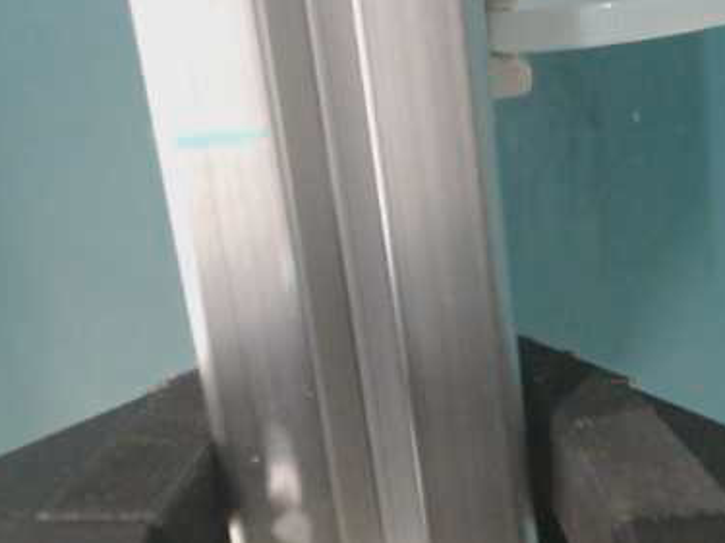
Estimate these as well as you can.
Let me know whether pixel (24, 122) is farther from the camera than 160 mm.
Yes
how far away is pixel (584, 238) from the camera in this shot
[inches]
9.8 in
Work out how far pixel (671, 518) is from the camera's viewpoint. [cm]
9.1 cm
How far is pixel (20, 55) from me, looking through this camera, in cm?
24.1 cm
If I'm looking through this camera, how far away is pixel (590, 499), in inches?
4.1 in
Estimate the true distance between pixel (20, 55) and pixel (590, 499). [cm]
17.2 cm
